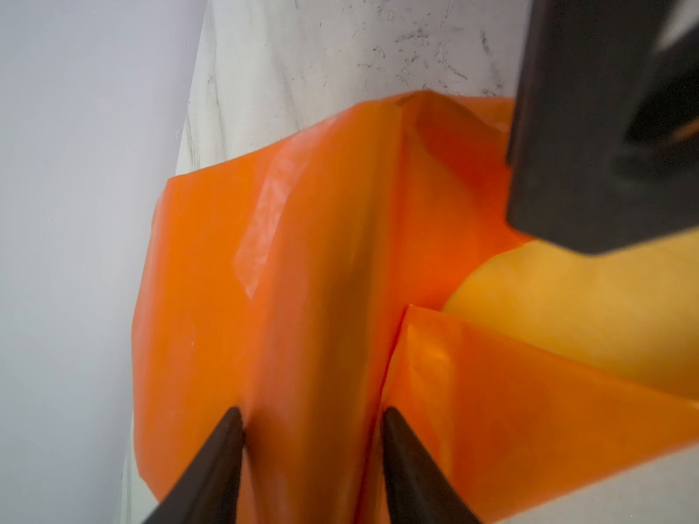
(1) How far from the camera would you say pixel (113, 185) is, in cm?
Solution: 30.5 centimeters
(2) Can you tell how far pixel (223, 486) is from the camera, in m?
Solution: 0.071 meters
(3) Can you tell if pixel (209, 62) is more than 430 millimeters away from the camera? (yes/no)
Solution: no
